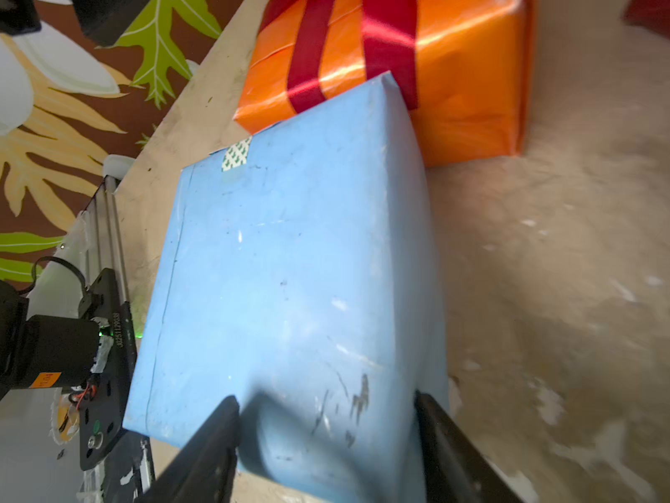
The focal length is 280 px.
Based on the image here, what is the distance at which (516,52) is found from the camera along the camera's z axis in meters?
0.106

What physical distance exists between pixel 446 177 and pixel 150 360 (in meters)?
0.182

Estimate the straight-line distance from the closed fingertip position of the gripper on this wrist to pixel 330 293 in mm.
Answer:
37

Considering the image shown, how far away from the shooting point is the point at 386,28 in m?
0.116

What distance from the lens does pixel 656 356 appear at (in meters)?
0.107

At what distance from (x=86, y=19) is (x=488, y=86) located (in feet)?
0.625

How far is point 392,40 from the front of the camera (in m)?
0.114

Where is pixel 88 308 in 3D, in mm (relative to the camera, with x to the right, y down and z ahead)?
(-293, 63, 325)

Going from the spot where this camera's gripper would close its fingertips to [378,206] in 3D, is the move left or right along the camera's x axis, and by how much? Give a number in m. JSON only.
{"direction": "right", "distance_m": 0.018}

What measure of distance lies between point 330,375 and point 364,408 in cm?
1.3

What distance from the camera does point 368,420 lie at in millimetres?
78

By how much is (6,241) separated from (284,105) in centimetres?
59.7

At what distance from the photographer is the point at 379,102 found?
110mm

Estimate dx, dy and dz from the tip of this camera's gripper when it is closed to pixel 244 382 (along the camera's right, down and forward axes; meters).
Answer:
(-0.031, -0.006, 0.007)

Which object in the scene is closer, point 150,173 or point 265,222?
point 265,222

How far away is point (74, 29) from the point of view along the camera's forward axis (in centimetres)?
35.6

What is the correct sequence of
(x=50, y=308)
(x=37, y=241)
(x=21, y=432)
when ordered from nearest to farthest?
(x=21, y=432), (x=50, y=308), (x=37, y=241)

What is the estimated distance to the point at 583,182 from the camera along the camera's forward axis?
0.436 feet

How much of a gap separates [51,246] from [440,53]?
66.8 centimetres

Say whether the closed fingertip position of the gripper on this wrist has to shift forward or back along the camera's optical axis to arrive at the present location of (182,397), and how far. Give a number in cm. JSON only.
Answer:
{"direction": "forward", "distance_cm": 2.1}

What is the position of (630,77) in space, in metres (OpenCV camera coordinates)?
(0.137, -0.075, 0.136)

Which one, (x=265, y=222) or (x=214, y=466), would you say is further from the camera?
(x=265, y=222)

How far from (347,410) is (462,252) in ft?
0.336

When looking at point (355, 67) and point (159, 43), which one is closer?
point (355, 67)

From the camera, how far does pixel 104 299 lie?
32.7cm

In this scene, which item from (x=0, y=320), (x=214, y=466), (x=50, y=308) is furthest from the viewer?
(x=50, y=308)

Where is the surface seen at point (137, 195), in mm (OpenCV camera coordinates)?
(-279, -73, 389)
